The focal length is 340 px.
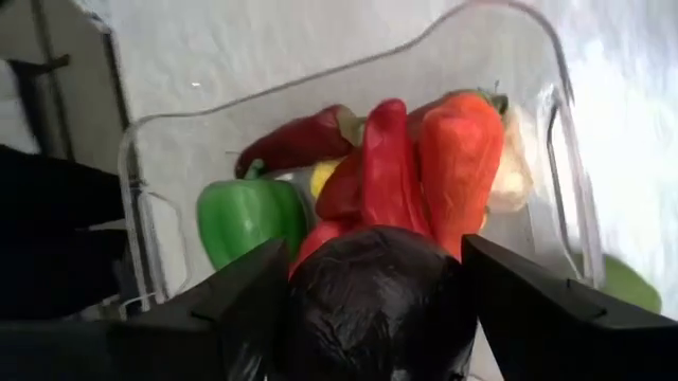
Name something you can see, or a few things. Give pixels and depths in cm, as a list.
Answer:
- dark plum (371, 302): 8.3 cm

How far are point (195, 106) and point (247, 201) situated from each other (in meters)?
0.16

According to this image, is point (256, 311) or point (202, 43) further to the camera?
point (202, 43)

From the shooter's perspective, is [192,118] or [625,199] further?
[192,118]

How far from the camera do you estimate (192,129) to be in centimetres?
33.8

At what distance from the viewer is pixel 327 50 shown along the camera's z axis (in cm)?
27.7

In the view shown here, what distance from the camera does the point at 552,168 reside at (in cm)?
22.0

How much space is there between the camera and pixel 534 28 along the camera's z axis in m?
0.22

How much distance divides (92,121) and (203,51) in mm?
1455

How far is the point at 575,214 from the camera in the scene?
0.22 metres

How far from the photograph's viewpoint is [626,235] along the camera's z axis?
208 mm

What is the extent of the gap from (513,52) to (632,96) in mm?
73

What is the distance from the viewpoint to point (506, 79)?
0.23 metres

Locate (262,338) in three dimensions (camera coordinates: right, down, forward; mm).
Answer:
(-19, 35, 83)

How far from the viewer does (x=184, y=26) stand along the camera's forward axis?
338mm

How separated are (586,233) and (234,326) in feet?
0.75

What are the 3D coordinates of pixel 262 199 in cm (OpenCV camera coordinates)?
(-5.3, 0.5, 23.3)

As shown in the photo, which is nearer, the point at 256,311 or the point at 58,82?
the point at 256,311
